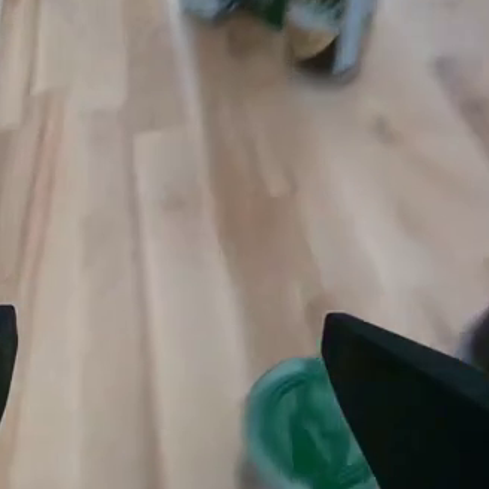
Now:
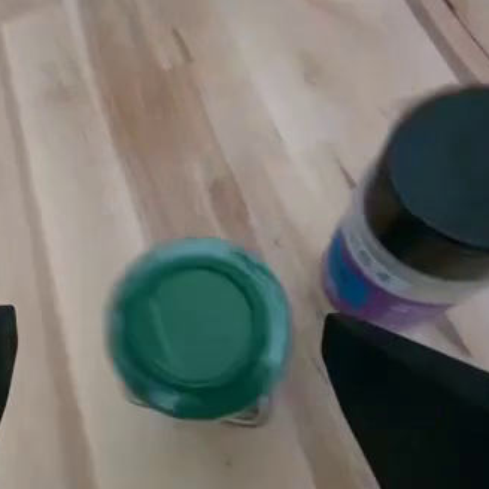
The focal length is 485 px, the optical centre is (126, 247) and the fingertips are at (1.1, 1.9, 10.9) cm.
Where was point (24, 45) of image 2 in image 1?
[151, 155]
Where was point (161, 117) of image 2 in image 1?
[266, 236]
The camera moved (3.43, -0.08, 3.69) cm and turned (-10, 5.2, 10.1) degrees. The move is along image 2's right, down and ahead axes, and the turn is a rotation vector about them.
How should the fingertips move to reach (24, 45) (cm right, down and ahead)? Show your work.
Match in image 1: (151, 155)
Lens distortion: small
With the camera's turn undone = (151, 155) rotated by (10, -5.2, -10.1) degrees = (82, 64)
Disparity in x = 82 - 24 = 58 px
Pixels from centre = 82 - 126 = -44 px
Depth = (focal length × move right - pixels from centre × move ahead) / disparity = (485 × 3.43 - (-44) × 3.69) / 58 = (1663.55 - (-162.36)) / 58 = 1825.91 / 58 = 31.5 cm
Right of the camera = (x - centre x) × depth / focal length = (24 - 126) × 31.5 / 485 = -6.6 cm
Down from the camera = (y - centre y) × depth / focal length = (45 - 247) × 31.5 / 485 = -13.1 cm
From the fingertips = (right, down, depth) - fingertips = (-6.6, -13.1, 31.5) - (1.1, 1.9, 10.9) = (-7.7, -15.0, 20.6) cm
Is that point where the fingertips would close? no
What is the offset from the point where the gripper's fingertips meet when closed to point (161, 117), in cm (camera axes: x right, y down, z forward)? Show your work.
Match in image 1: (266, 236)
Lens distortion: small
With the camera's turn undone = (266, 236) rotated by (10, -5.2, -10.1) degrees = (211, 131)
Disparity in x = 211 - 161 = 50 px
Pixels from centre = 211 - 126 = 85 px
Depth = (focal length × move right - pixels from centre × move ahead) / disparity = (485 × 3.43 - 85 × 3.69) / 50 = (1663.55 - 313.65) / 50 = 1349.9 / 50 = 27.0 cm
Right of the camera = (x - centre x) × depth / focal length = (161 - 126) × 27.0 / 485 = 1.9 cm
Down from the camera = (y - centre y) × depth / focal length = (117 - 247) × 27.0 / 485 = -7.2 cm
From the fingertips = (right, down, depth) - fingertips = (1.9, -7.2, 27.0) - (1.1, 1.9, 10.9) = (0.8, -9.1, 16.1) cm
Is that point where the fingertips would close? no
